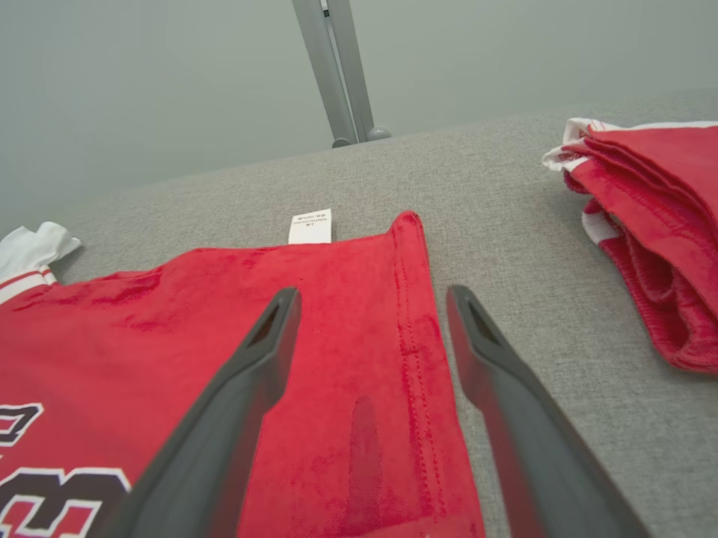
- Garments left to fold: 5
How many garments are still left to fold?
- 5 garments
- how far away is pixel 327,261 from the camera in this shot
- From the viewpoint of this photo, pixel 327,261 is 21.6 cm away.
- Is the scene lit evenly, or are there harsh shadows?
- The lighting is soft and fairly even, without harsh shadows.
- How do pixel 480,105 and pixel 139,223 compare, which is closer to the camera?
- When pixel 480,105 and pixel 139,223 are compared by distance to the camera, the closer is pixel 139,223.
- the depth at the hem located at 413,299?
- The camera sees the hem located at 413,299 at a depth of 18.0 cm.
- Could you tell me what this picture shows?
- Two dark gripper fingers reach over a red garment with black-and-white lettering spread on a grey surface, with more folded red and white fabric at the right.
